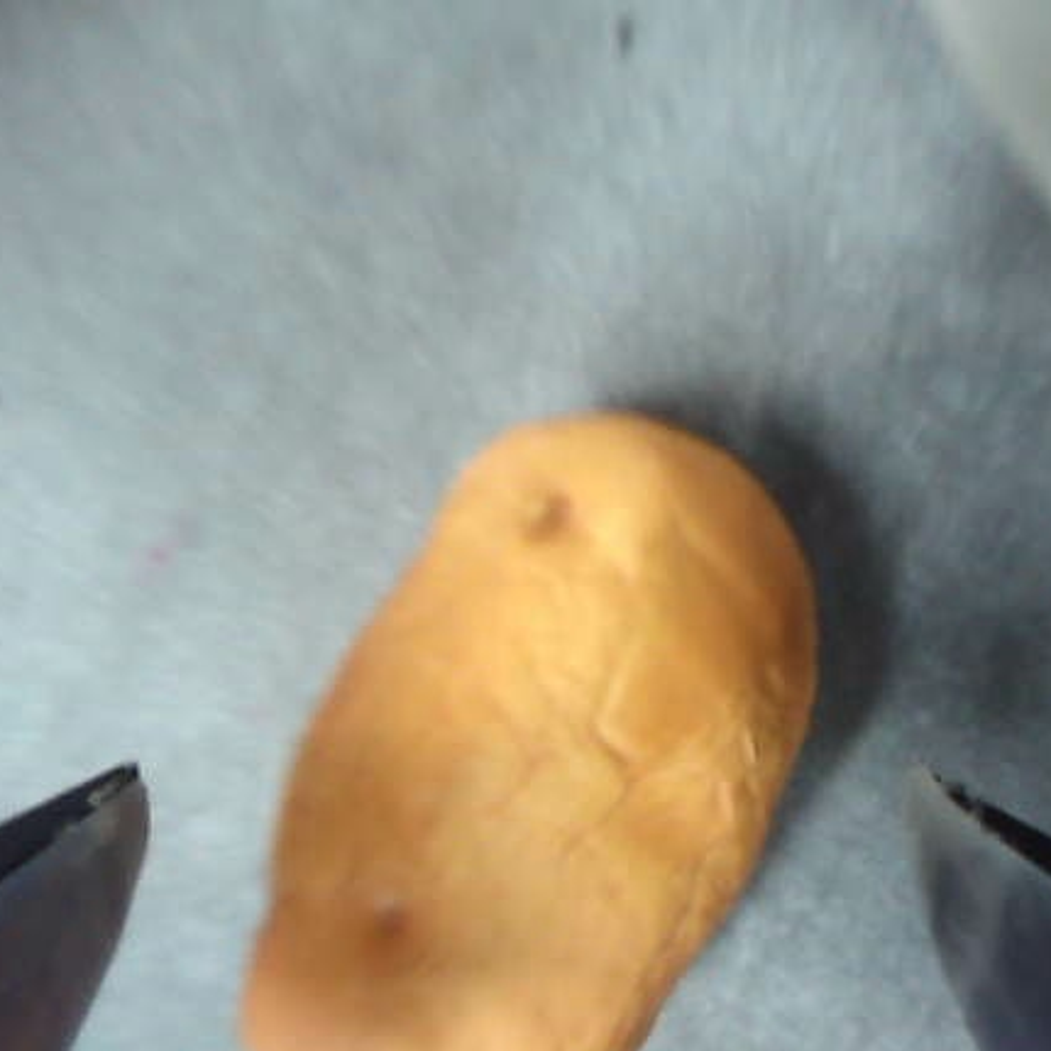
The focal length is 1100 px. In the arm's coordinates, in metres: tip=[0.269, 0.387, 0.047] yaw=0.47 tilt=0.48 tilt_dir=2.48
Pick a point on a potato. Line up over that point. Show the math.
Potato: at (538, 776)
Spot straight below the gripper: (549, 795)
Gap right in the picture ≈ 0.002 m
Gap up in the picture ≈ 0.004 m
Picture right, in the arm's axes = (cos(yaw), sin(yaw)) = (cos(0.47), sin(0.47)) = (0.892, 0.453)
Picture up, in the arm's axes = (-sin(yaw), cos(yaw)) = (-0.453, 0.892)
Move = gap right × picture right + gap up × picture up = 0.002 × (0.892, 0.453) + 0.004 × (-0.453, 0.892) = (0.000, 0.004) m
Goal = tip + move = (0.269, 0.387) + (0.000, 0.004) = (0.269, 0.391) m
Distance to move = √(0.000² + 0.004²) = 0.004 m
Lined up before the move (within 0.02 m)? 0.004 < 0.02, so yes
